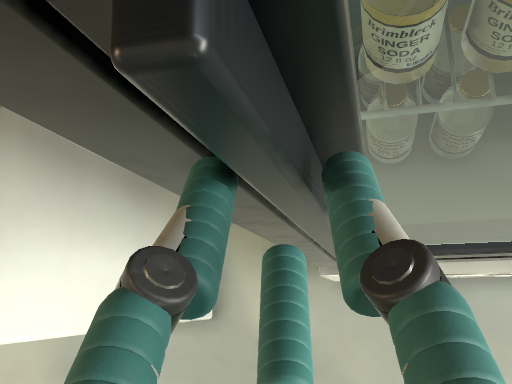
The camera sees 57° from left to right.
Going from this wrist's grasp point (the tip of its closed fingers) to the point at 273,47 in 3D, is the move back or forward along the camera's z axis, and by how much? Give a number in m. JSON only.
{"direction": "back", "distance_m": 0.033}

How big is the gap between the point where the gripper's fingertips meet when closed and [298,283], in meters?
0.017

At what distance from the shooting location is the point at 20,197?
1.570ft

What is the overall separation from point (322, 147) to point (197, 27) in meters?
0.109

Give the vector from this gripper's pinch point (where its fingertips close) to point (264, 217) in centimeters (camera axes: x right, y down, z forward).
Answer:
(-0.2, 0.5, 15.4)

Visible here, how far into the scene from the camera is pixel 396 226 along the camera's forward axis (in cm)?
9.9

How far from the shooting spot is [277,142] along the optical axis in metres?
0.094

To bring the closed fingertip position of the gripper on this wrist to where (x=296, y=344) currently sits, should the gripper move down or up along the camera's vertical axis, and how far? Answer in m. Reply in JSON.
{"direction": "down", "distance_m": 0.027}

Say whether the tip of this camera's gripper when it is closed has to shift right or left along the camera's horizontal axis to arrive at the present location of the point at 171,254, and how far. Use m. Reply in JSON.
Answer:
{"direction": "left", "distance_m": 0.023}

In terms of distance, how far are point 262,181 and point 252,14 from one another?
4.5 centimetres

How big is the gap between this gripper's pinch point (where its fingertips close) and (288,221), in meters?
0.179

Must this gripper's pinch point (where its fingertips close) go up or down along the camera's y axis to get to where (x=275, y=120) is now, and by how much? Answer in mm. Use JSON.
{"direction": "up", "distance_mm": 24}

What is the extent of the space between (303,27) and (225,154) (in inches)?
1.11

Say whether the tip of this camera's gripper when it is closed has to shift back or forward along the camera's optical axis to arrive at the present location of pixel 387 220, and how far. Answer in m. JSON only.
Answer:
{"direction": "back", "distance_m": 0.029}

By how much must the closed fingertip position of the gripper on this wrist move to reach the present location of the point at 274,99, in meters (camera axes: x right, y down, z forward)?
(-0.003, -0.028, -0.036)

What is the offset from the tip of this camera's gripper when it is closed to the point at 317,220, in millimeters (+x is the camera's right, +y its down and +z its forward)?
(16, 0, 44)

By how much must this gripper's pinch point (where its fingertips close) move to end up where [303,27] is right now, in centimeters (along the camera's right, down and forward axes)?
(0.2, -4.1, -4.0)

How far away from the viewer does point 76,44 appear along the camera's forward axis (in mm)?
94

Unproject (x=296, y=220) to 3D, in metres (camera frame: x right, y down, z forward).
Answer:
(0.015, 0.010, 0.173)

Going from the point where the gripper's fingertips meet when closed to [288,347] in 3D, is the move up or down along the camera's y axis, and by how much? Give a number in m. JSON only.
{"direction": "down", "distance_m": 0.028}
